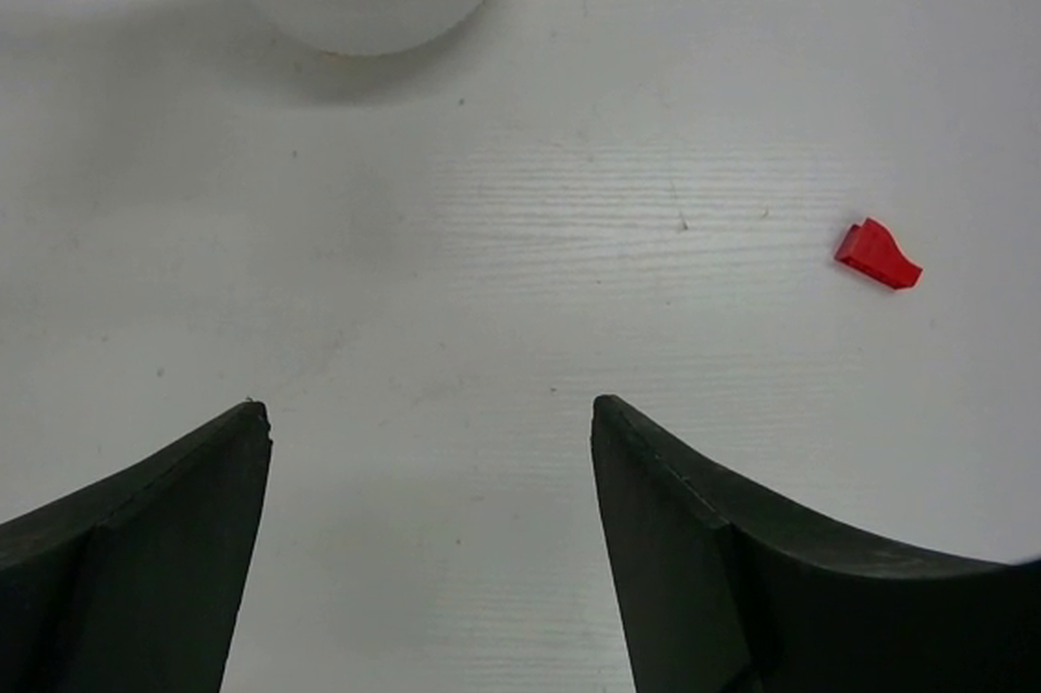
the small red lego seen at (870, 251) end-to-end length: 34 millimetres
the small red lego seen at (870, 251) est. width: 20 millimetres
